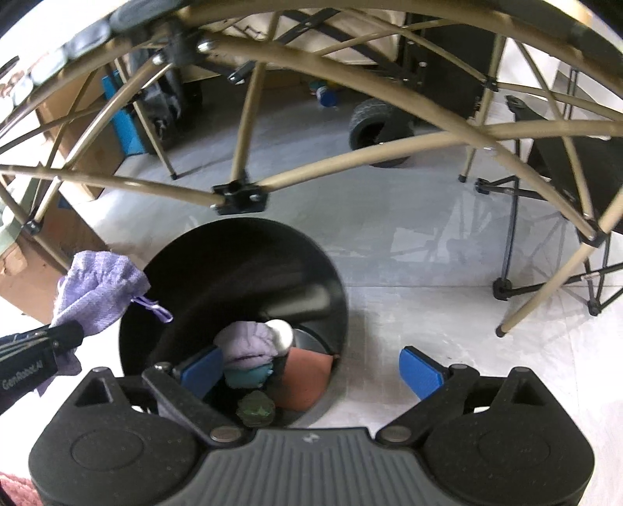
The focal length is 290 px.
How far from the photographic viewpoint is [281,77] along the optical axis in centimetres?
97.7

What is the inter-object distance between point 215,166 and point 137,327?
2.126 feet

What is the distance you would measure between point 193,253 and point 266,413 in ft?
0.83

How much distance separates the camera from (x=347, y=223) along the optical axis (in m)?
0.62

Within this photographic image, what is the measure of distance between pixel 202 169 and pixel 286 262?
61.1 cm

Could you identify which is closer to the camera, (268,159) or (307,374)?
(307,374)

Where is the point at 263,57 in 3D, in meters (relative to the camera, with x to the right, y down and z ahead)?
(-0.028, -0.126, 0.125)

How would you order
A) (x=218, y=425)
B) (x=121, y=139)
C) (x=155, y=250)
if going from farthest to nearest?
(x=121, y=139)
(x=155, y=250)
(x=218, y=425)

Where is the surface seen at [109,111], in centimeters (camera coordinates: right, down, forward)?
(-16.6, -13.8, 16.2)

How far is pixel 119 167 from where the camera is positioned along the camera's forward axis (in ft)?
2.81

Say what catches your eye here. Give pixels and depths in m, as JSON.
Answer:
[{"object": "brown card", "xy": [304, 383], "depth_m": 0.431}, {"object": "black round bin", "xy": [234, 265], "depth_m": 0.349}]

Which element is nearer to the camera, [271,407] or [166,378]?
[166,378]

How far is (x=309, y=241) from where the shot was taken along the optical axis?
261 millimetres

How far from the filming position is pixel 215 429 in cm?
5.8

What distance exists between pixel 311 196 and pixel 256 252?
1.265 ft

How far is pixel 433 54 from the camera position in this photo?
1.489 feet

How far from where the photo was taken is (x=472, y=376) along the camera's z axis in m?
0.08

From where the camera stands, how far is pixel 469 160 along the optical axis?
602 millimetres
